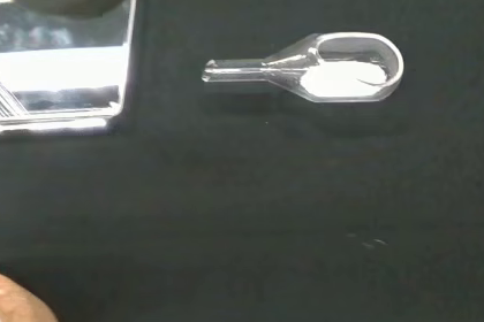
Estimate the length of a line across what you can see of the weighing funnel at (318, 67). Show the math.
Actual span ≈ 10.8 cm
Endpoints: (205, 67), (403, 67)
Span in the image = 403 − 205 = 198 px
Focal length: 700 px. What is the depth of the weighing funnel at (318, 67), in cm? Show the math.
Distance = focal length × actual span / span in the image = 700 × 10.8 / 198 = 38.2 cm
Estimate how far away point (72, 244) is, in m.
0.35
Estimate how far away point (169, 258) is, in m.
0.34
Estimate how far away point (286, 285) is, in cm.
33.3
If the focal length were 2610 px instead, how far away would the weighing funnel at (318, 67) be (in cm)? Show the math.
Distance = focal length × actual span / span in the image = 2610 × 10.8 / 198 = 142.4 cm
